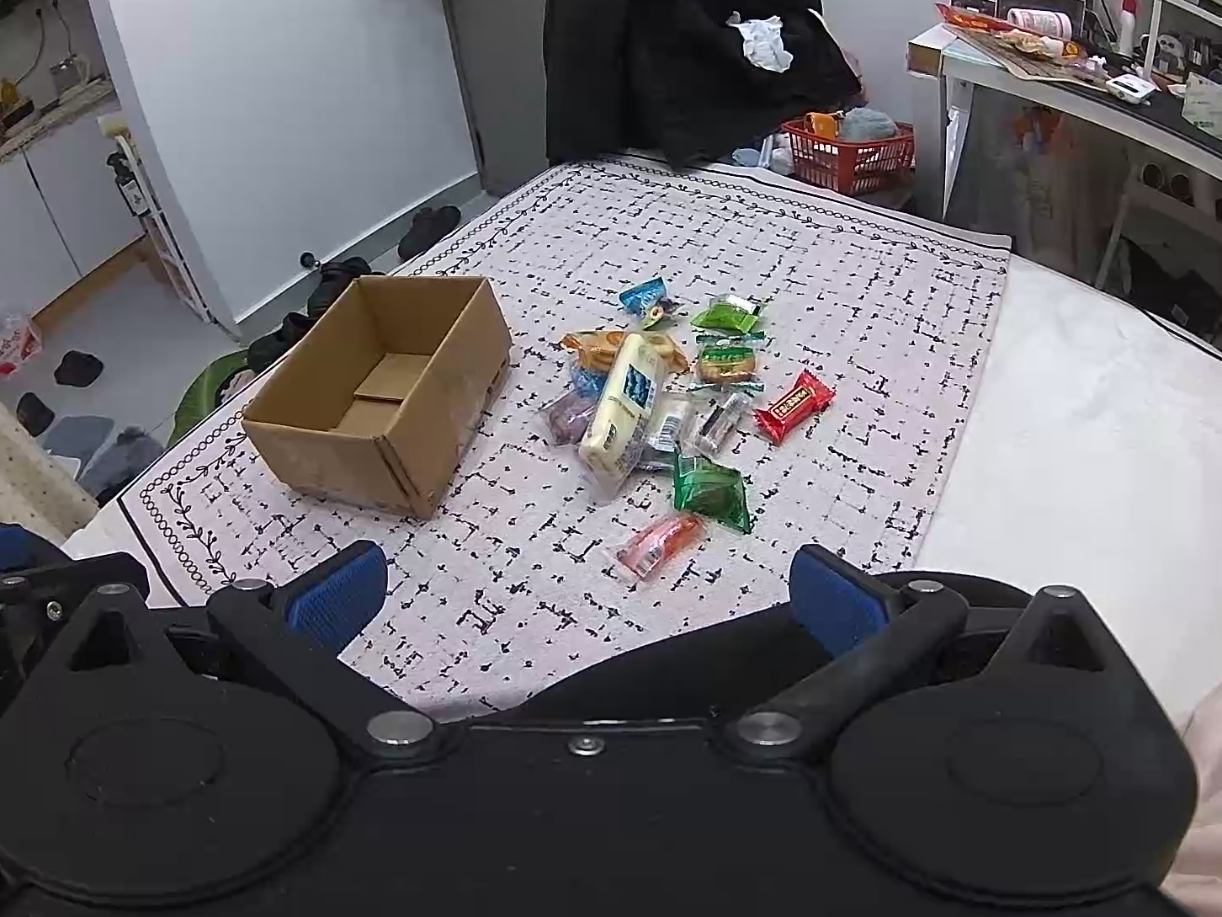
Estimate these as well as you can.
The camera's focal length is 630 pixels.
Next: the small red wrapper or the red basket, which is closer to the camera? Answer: the small red wrapper
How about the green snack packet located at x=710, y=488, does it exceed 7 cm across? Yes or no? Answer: no
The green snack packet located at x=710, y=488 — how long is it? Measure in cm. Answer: roughly 5.3 cm
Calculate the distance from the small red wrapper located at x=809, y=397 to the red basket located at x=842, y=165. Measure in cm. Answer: roughly 42.2 cm
